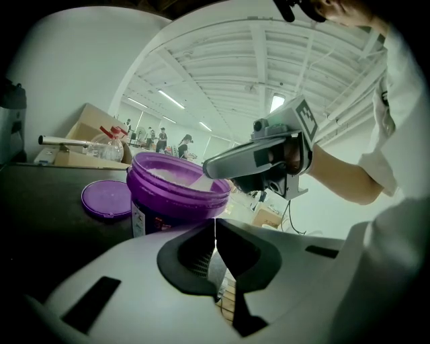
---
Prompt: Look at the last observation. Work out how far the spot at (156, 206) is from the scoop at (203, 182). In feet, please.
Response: about 0.2 feet

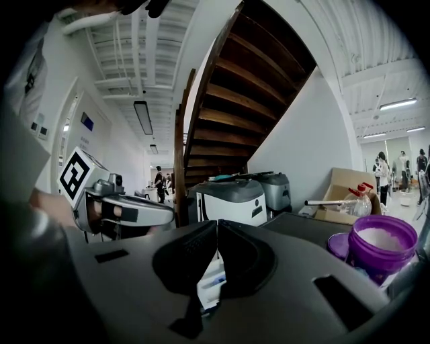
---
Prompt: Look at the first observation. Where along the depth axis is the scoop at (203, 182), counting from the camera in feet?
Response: about 0.4 feet

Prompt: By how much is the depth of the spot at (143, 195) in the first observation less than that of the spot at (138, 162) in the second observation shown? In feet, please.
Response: 9.8 feet

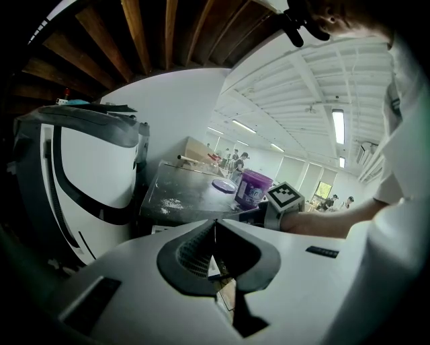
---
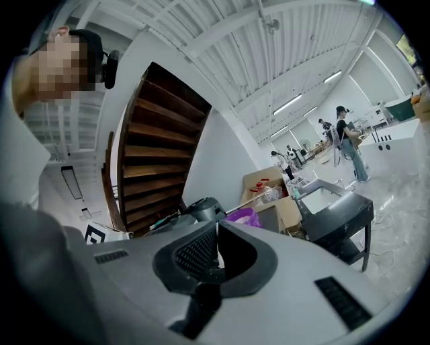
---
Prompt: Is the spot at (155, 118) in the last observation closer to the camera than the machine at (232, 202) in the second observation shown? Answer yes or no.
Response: no

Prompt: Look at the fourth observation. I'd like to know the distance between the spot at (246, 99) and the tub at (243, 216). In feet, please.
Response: about 8.1 feet

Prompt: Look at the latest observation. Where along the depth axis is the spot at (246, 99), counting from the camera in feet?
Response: about 6.6 feet

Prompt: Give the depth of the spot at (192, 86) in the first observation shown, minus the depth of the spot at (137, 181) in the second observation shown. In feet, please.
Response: -2.5 feet

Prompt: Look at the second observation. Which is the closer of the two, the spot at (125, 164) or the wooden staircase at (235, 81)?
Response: the wooden staircase at (235, 81)

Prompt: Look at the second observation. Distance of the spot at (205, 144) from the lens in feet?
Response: about 4.9 feet

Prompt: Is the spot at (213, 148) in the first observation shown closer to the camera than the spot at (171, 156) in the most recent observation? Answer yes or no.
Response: no

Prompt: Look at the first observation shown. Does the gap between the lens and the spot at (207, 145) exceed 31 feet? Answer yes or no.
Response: no

